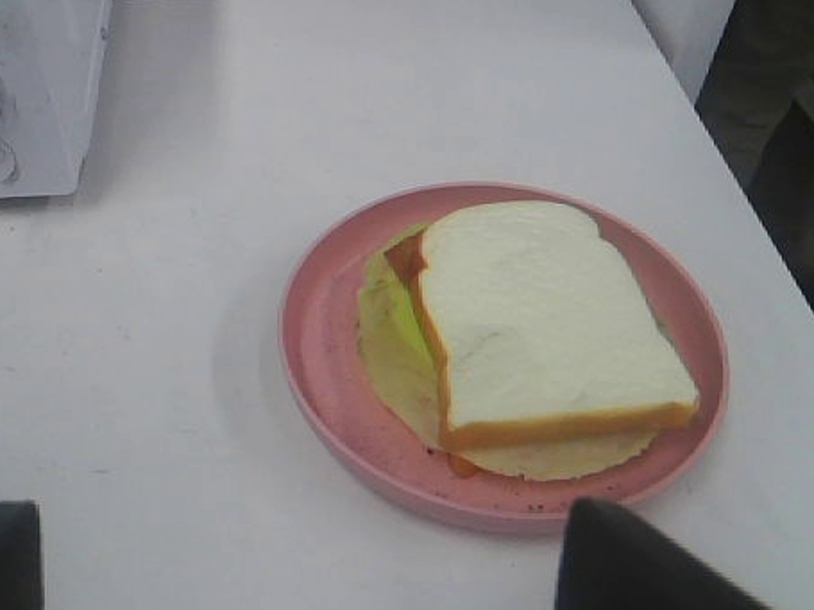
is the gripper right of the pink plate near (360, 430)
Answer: no
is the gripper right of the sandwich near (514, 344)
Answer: no
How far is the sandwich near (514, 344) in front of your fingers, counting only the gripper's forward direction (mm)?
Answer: about 269 millimetres
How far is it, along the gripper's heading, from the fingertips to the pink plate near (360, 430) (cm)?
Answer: about 27.7 centimetres
